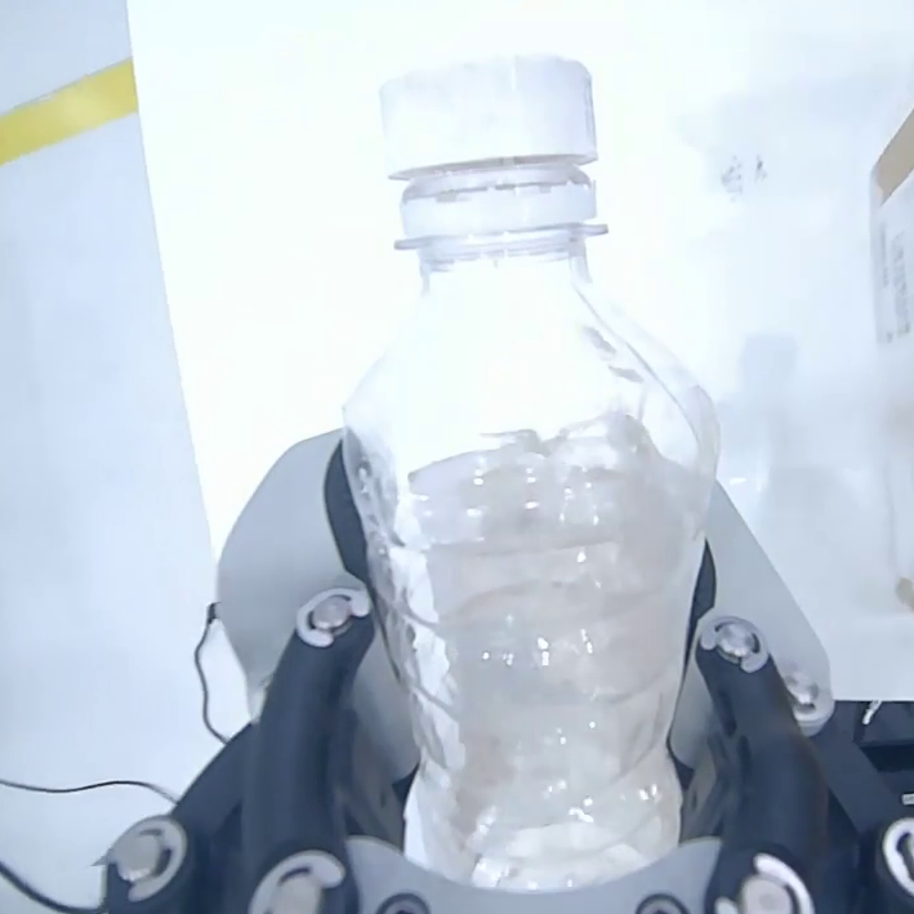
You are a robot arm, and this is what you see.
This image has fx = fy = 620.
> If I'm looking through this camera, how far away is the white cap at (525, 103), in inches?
3.3 inches
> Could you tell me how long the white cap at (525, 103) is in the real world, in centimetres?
3.1 centimetres
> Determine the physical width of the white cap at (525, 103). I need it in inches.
0.5 inches
